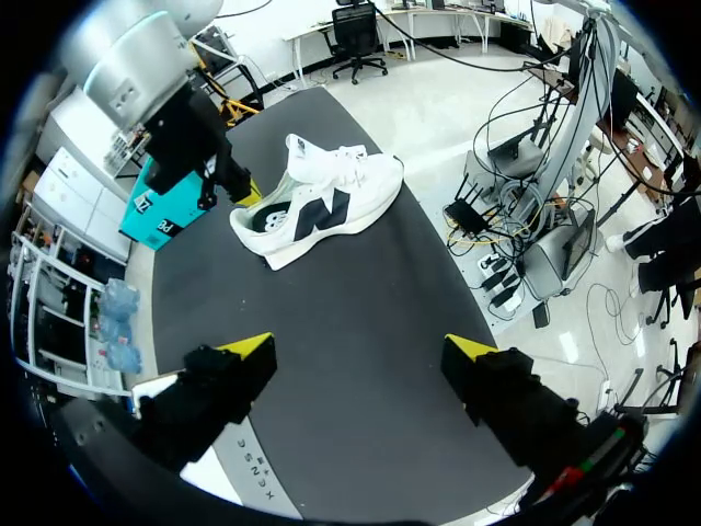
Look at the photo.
Give me the depth of pixel (347,124). Answer: approx. 19.9 inches
For this image, determine the depth of pixel (422,76). Answer: approx. 73.1 inches
From where the camera sits, does pixel (269,163) lie nearer than pixel (236,272)? Answer: no
What distance separates pixel (319,201) from pixel (347,124)? Answer: approx. 12.3 inches
What's the length of the vector from pixel (391,341) to pixel (503,157)? Answer: approx. 40.4 inches
Check whether pixel (391,341) lies at a greater depth than pixel (503,157). Answer: no
i need the depth for pixel (319,201) Answer: approx. 12.7 inches
